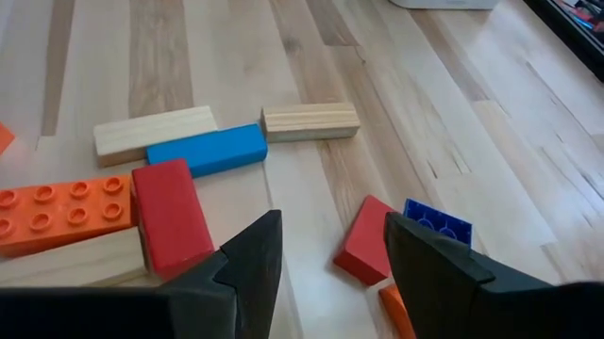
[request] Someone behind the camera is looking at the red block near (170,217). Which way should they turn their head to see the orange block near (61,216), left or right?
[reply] left
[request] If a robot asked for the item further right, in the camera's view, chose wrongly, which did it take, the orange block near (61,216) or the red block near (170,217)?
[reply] the orange block
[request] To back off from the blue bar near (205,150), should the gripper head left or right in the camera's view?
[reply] right
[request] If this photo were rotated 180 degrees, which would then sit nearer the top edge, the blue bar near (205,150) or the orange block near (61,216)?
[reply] the orange block
